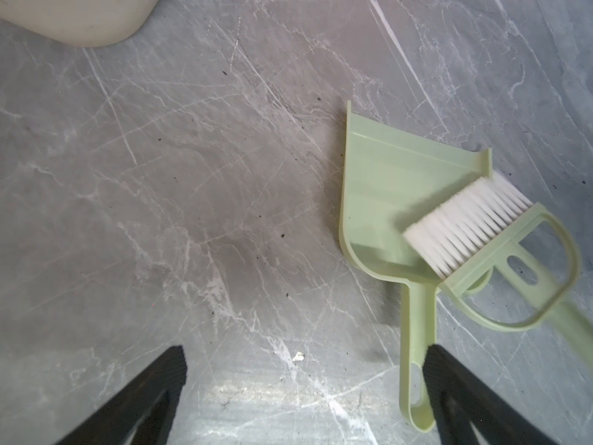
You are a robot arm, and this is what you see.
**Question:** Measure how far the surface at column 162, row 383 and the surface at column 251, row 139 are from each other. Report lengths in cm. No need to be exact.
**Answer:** 14

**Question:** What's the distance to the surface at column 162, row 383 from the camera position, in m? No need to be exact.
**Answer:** 0.08

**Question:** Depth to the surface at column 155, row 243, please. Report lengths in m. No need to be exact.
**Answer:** 0.16

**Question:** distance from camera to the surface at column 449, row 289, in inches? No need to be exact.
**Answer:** 6

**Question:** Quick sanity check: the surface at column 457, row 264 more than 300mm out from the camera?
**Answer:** No

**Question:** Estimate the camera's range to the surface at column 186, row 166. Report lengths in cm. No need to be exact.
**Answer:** 17

